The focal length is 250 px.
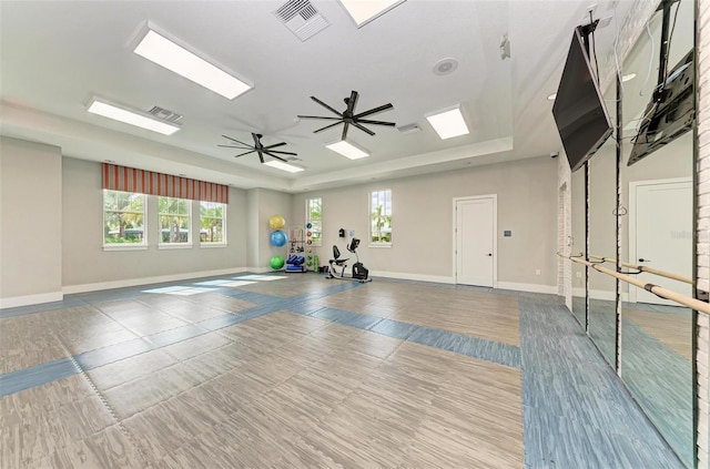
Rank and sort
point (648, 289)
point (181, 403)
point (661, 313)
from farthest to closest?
point (661, 313), point (181, 403), point (648, 289)

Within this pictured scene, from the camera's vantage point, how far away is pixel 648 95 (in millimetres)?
2289

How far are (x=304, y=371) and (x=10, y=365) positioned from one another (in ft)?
10.2

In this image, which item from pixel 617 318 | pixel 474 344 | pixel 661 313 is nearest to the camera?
pixel 617 318

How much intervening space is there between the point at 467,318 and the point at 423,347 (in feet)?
4.77

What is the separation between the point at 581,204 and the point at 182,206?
10421mm

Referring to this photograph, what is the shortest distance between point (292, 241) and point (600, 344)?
9.20 m

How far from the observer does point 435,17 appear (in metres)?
2.53

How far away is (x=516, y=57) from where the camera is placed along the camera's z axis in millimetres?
2801

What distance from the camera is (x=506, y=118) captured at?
4613 millimetres

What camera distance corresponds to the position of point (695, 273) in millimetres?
1382

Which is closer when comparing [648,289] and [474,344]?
[648,289]

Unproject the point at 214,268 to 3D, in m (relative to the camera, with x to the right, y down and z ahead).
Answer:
(-4.88, 1.20, 8.78)

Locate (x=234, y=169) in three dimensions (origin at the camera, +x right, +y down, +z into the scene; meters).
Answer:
(-3.56, -1.93, 7.46)

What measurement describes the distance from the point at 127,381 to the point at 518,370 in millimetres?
3767

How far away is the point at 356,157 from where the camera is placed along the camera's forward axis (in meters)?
6.89

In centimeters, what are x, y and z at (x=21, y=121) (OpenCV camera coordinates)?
(-561, -190, 425)

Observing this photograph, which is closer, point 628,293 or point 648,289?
point 648,289

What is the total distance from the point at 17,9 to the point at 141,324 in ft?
12.5

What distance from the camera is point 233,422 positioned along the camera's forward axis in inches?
72.4

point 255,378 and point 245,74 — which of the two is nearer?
point 255,378

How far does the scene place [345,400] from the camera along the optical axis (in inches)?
82.0

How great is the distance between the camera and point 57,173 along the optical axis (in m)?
5.25
